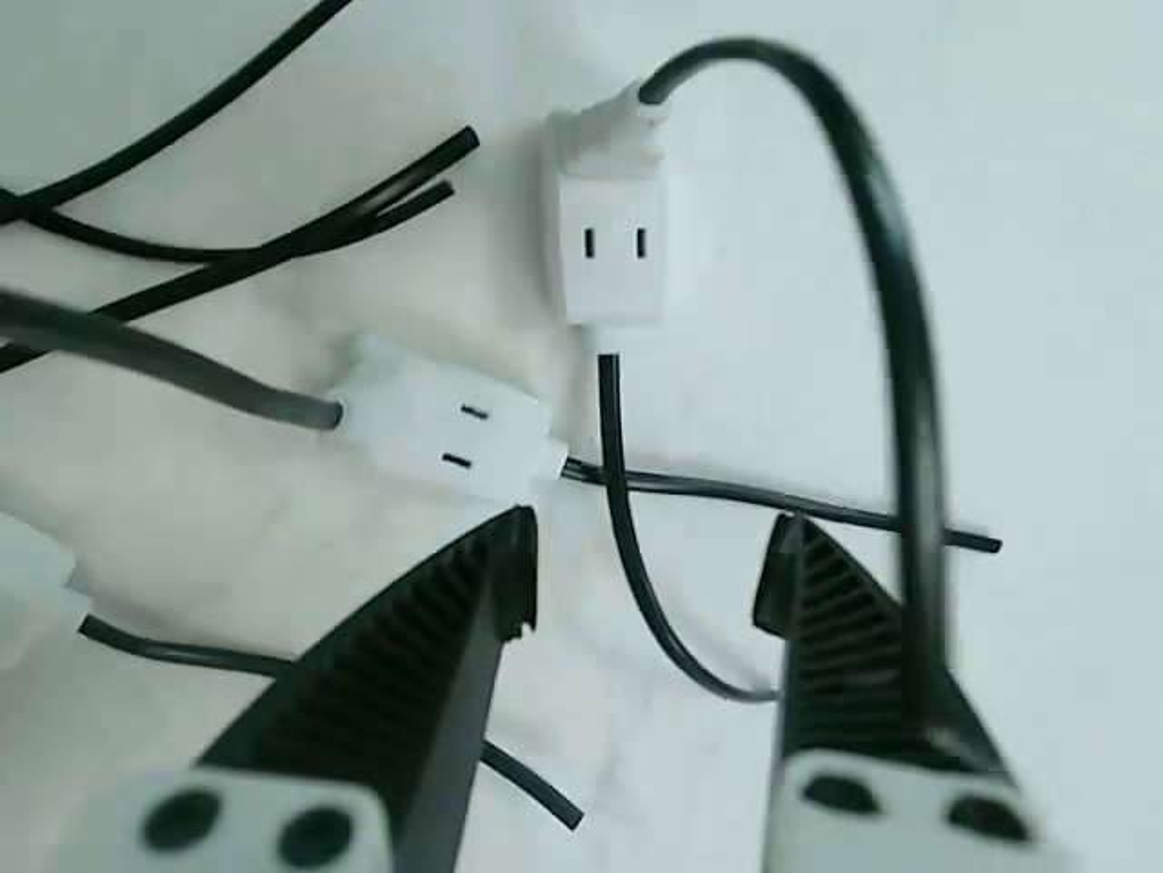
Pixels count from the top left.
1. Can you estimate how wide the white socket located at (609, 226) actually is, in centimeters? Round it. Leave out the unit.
3
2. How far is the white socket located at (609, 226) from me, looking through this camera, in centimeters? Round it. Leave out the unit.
19
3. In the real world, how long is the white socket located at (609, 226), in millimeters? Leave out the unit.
62
